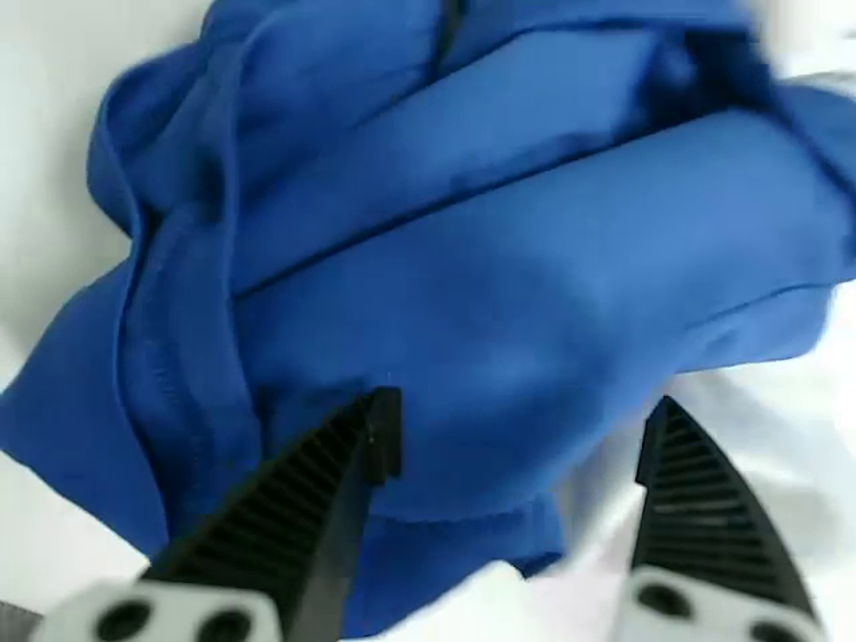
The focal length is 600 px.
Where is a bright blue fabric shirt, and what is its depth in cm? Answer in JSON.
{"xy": [508, 269], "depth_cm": 12.3}
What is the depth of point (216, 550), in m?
0.086
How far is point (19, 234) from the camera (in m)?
0.190
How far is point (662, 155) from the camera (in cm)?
12.5
